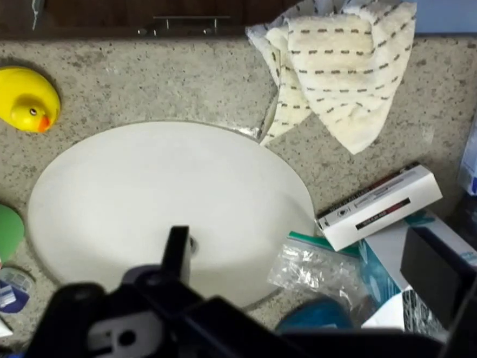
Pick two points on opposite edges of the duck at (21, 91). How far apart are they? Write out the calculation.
True size ≈ 7.0 cm
Edges: (2, 119), (35, 71)
Size in the image = sqrt((35 - 2)^2 + (119 - 71)^2) = 58 px
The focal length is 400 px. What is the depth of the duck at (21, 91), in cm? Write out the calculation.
Depth = focal length * true size / size in the image = 400 * 7.0 / 58 = 48.3 cm
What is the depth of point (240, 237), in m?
0.634
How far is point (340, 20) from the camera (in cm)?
44.4
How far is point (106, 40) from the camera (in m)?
0.465
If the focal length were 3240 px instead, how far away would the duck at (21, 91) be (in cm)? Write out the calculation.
Depth = focal length * true size / size in the image = 3240 * 7.0 / 58 = 391.0 cm
